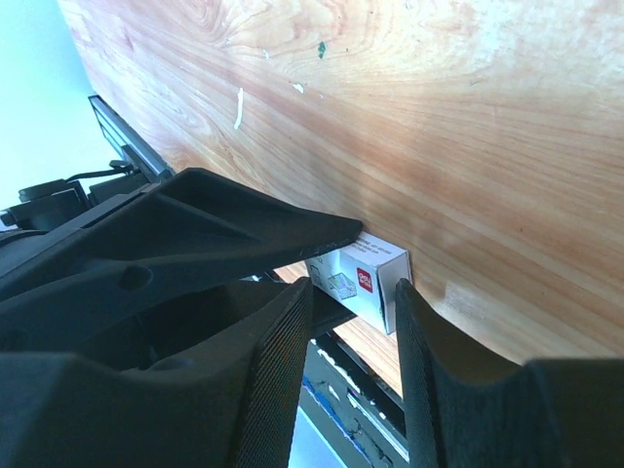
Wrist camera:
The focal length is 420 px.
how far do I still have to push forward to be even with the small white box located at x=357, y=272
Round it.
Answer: 0.01m or so.
